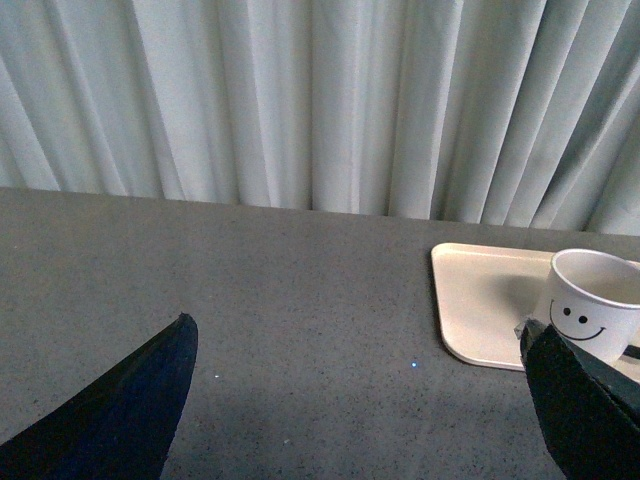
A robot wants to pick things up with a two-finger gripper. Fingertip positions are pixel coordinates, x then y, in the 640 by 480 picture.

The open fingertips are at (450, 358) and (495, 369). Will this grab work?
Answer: No

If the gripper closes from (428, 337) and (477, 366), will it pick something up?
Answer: No

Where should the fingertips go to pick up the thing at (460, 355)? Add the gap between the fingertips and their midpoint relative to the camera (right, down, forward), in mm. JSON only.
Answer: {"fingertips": [[442, 358], [463, 347]], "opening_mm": 30, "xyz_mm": [139, 111, 413]}

